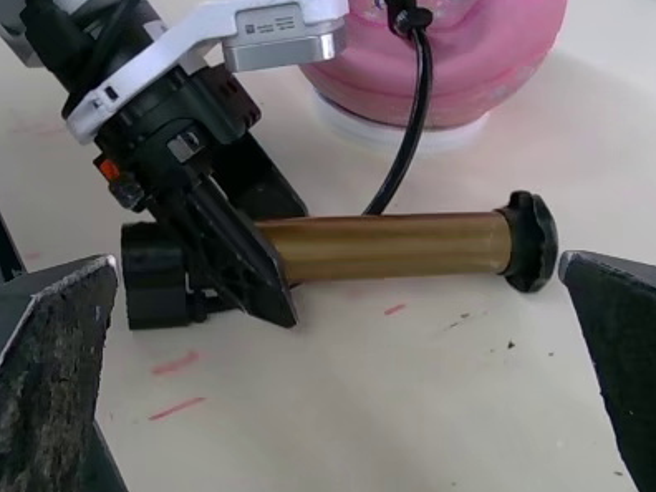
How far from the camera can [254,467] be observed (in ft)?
0.749

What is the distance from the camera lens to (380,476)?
230mm

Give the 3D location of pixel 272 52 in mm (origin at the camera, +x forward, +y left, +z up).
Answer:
(234, 20, 71)

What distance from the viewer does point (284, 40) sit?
0.232m

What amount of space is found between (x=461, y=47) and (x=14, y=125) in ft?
0.857

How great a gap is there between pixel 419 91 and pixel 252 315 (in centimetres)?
13.5

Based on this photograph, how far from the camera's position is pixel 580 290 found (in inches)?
3.96

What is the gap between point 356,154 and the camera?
0.379m

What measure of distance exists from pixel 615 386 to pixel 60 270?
3.04 inches

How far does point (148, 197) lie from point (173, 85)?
0.046m

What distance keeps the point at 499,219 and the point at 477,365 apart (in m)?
0.069

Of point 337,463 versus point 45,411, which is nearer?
point 45,411

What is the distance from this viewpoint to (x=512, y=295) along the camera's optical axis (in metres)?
0.303

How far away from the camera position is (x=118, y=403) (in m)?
0.241

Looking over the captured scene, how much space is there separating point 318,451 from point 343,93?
21.0 centimetres

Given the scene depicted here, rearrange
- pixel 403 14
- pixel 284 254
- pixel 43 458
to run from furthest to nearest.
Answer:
pixel 403 14 > pixel 284 254 > pixel 43 458

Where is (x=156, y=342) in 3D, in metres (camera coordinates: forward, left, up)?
(0.263, 0.070, -0.039)

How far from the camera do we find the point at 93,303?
8.9cm

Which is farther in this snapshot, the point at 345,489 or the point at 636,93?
the point at 636,93

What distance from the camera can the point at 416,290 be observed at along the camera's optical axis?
301mm

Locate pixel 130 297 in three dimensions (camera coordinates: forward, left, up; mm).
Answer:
(259, 80, -21)

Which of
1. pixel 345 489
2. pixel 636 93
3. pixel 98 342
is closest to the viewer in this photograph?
pixel 98 342

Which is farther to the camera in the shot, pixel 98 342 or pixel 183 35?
pixel 183 35
